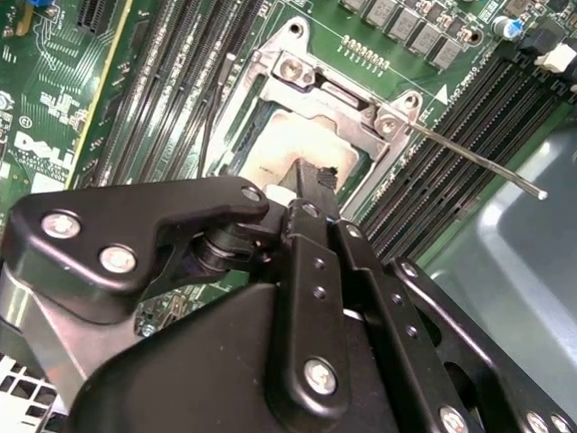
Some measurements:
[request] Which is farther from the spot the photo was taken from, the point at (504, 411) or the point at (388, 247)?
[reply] The point at (388, 247) lies farther out.
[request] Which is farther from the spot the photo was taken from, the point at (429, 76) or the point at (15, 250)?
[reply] The point at (429, 76) lies farther out.
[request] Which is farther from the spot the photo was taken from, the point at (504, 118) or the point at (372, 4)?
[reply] The point at (504, 118) lies farther out.
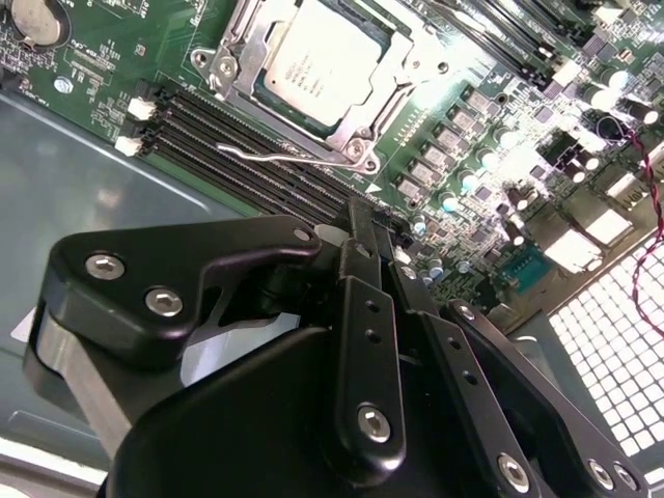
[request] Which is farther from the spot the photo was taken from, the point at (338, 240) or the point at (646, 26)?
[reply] The point at (646, 26) lies farther out.
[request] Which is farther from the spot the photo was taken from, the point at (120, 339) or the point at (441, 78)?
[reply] The point at (441, 78) lies farther out.
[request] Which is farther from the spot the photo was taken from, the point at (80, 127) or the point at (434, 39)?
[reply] The point at (80, 127) lies farther out.
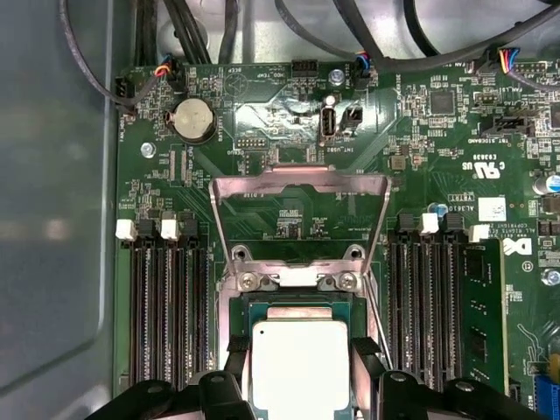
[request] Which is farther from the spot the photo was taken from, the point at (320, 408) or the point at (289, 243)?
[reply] The point at (289, 243) lies farther out.
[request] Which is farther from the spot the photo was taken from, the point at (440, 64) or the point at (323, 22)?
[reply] The point at (323, 22) lies farther out.
